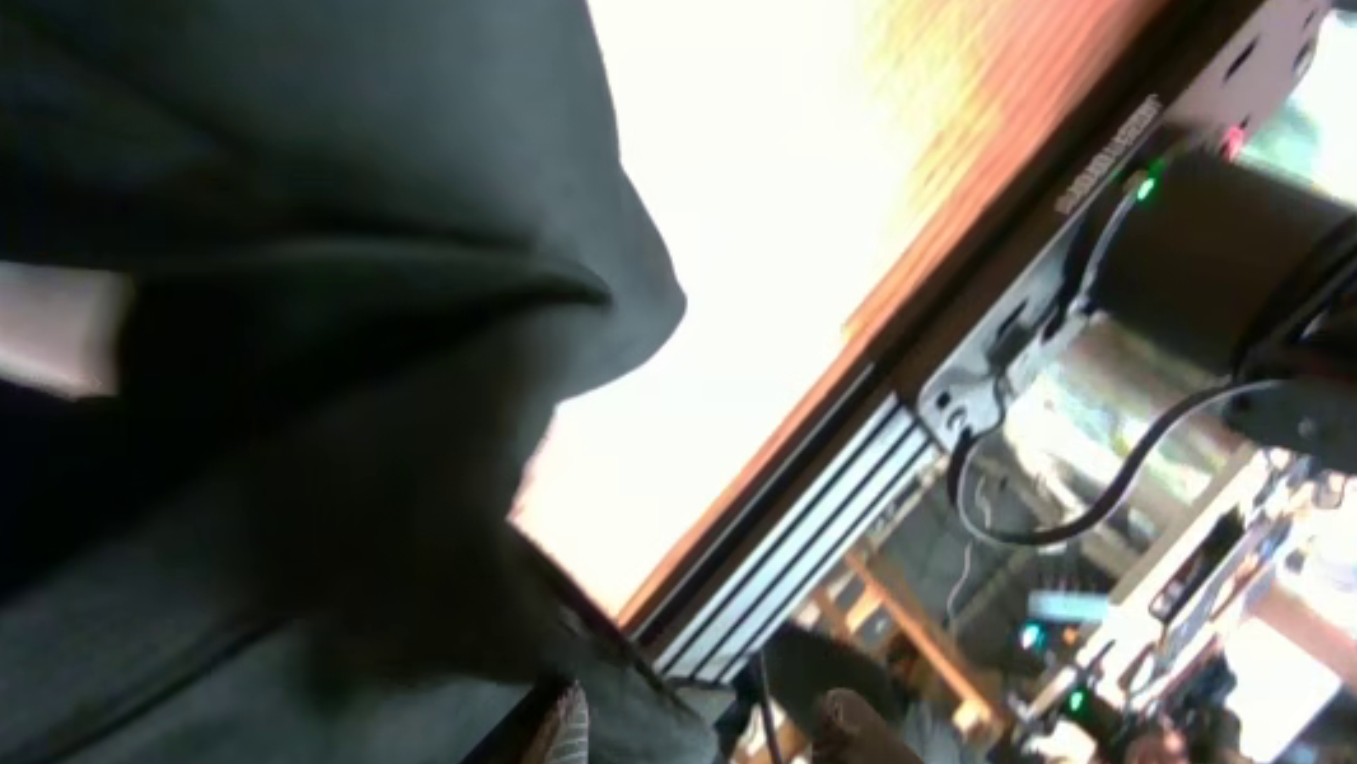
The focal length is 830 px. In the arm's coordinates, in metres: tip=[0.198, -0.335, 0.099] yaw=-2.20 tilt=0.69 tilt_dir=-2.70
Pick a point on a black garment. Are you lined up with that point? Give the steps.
Black garment: pixel (250, 630)
Where the gripper would land if it went straight down: (421, 355)
Gap right in the image ≈ -0.043 m
Gap up in the image ≈ -0.034 m
Image right, in the arm's axes = (cos(yaw), sin(yaw)) = (cos(-2.20), sin(-2.20)) = (-0.589, -0.808)
Image up, in the arm's axes = (-sin(yaw), cos(yaw)) = (0.808, -0.589)
Move = gap right × image right + gap up × image up = -0.043 × (-0.589, -0.808) + (-0.034) × (0.808, -0.589) = (-0.002, 0.055) m
New position = tip + move = (0.198, -0.335) + (-0.002, 0.055) = (0.196, -0.280) m
Distance to move = √((-0.002)² + 0.055²) = 0.055 m
Lined up (within 0.02 m)? 0.055 ≥ 0.02, so no
